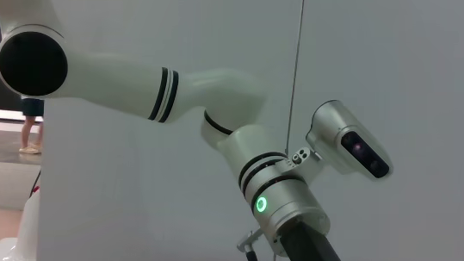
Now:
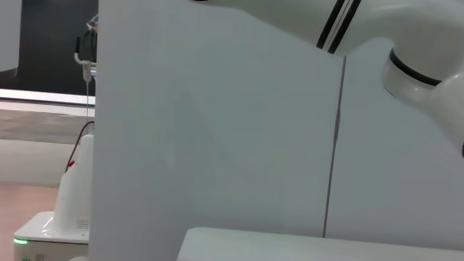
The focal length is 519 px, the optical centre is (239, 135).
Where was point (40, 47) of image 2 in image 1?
hidden
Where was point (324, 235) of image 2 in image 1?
out of view
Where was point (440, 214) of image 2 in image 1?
[387, 251]
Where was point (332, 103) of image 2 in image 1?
[280, 141]
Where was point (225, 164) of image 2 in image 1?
[174, 201]
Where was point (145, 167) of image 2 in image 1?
[93, 205]
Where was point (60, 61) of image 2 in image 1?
hidden
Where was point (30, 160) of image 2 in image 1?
out of view
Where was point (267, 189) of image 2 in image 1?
[216, 227]
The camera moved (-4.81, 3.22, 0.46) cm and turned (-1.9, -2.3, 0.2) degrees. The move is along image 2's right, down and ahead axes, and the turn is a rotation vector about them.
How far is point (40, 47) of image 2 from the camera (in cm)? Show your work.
Match in image 1: hidden, so can't triangulate
Depth: about 627.7 cm
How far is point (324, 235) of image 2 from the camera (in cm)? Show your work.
Match in image 1: out of view, so can't triangulate
Depth: about 85.8 cm
